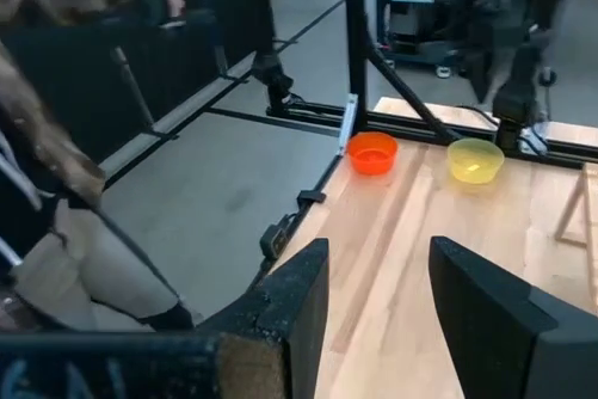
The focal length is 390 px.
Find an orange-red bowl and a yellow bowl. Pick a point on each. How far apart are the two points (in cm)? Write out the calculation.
Orange-red bowl: at (371, 147), depth ≈ 89.1 cm
Yellow bowl: at (475, 155), depth ≈ 82.4 cm
Offset across the image ≈ 21.9 cm
Depth offset = 89.1 - 82.4 = 6.7 cm
Distance = √(offset across the image² + depth offset²) = √(21.9² + 6.7²) = 22.9 cm
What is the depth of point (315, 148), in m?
2.293
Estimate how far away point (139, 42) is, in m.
2.338
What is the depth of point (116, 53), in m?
2.221
